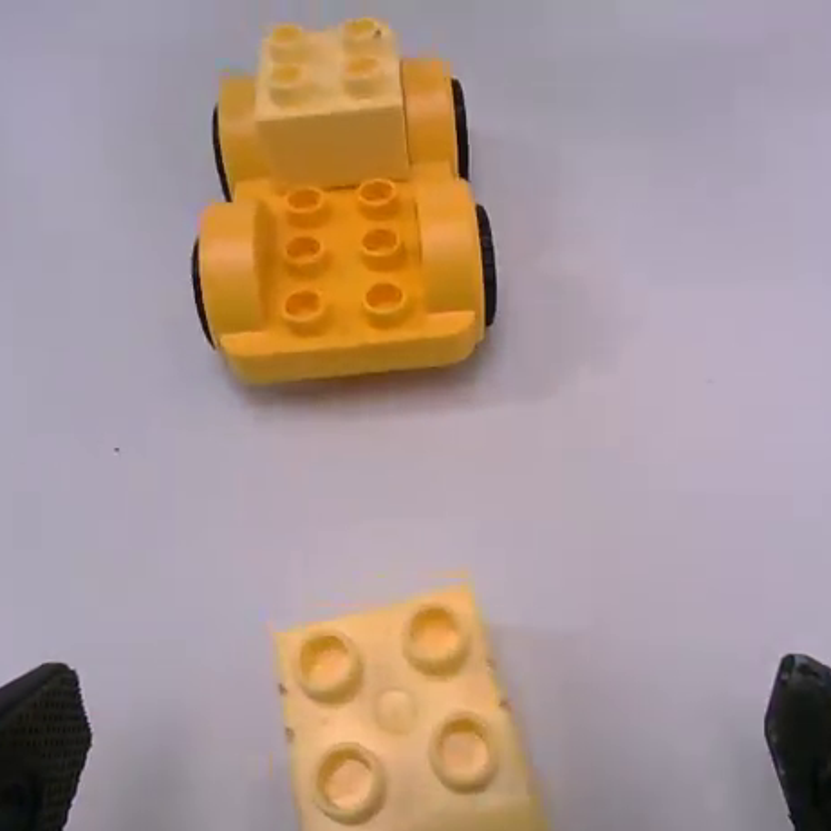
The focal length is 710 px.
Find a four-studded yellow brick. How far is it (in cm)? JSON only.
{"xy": [418, 822], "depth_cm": 9.2}
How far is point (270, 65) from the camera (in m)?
0.158
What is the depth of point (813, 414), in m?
0.148
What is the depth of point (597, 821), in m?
0.110
